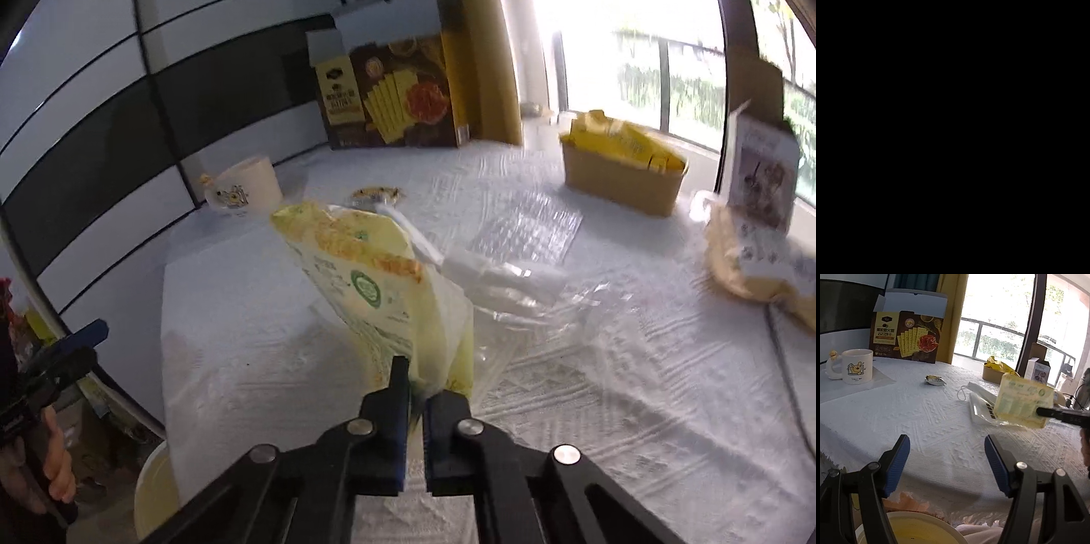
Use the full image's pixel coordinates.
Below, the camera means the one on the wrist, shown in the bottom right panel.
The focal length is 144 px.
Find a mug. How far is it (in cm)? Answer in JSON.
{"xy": [857, 366], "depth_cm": 31.8}
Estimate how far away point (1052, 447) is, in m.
0.25
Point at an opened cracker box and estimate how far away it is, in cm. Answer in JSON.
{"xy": [911, 336], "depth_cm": 57.6}
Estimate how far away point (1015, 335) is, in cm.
192.1
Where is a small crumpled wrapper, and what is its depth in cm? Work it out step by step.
Position in the image: (935, 380)
Endpoints: (924, 378), (945, 382)
Span in the image = sqrt((945 - 924)^2 + (382 - 378)^2) = 21 px
Physical span ≈ 6.3 cm
Distance = focal length * physical span / span in the image = 144 * 6.3 / 21 = 43.2 cm
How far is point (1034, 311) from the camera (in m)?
0.60
